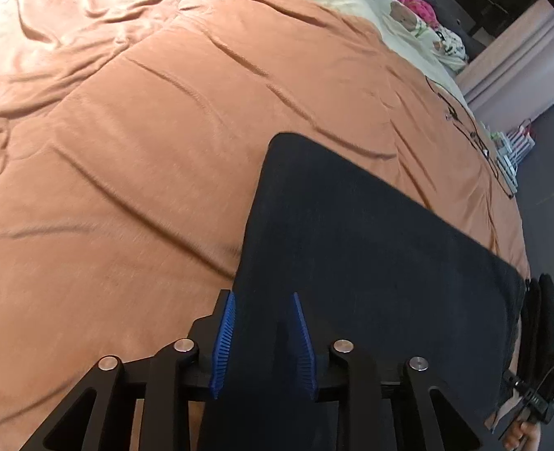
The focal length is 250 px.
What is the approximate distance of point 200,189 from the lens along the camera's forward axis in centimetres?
19.0

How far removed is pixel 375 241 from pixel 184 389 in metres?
0.19

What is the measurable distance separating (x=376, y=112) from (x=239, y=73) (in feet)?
0.76

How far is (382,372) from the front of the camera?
0.216ft

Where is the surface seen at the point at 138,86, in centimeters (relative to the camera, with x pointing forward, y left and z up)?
(20.5, 13.7, 14.2)

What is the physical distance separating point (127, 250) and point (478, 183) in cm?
67.6

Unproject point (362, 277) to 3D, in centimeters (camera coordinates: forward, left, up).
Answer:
(19.1, -6.7, -4.0)

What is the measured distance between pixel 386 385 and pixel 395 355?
0.15 metres

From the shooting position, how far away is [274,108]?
0.27 metres

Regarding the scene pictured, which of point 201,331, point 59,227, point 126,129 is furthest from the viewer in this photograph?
point 126,129

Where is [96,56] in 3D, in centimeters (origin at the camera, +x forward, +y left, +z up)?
(19.6, 20.7, 20.1)

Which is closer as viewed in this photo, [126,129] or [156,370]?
[156,370]

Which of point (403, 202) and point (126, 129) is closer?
point (126, 129)

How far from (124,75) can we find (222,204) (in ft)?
0.61

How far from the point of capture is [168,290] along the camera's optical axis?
15.3 cm

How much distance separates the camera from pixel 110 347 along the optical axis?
4.80 inches

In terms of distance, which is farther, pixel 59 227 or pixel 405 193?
pixel 405 193

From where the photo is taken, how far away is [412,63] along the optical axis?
64.5 cm

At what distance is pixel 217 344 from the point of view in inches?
2.95

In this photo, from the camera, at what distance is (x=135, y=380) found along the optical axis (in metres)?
0.06

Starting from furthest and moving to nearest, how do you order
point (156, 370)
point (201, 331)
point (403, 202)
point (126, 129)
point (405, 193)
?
point (405, 193), point (403, 202), point (126, 129), point (201, 331), point (156, 370)

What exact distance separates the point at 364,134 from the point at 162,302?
1.026ft

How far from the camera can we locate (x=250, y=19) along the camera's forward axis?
0.34 m
